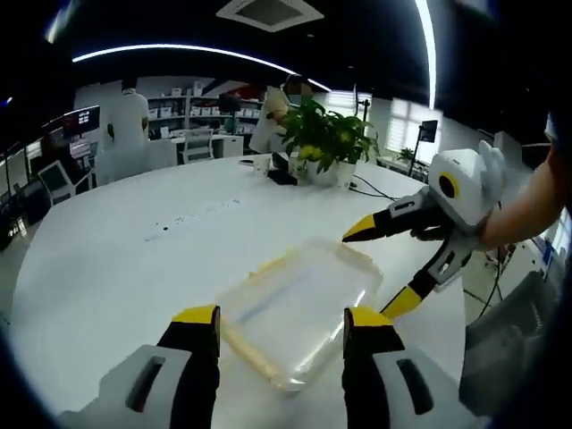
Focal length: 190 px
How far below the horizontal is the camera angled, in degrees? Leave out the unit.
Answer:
27
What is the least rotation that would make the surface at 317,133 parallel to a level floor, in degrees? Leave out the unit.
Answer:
72
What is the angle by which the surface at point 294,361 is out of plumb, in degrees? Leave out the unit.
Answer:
90
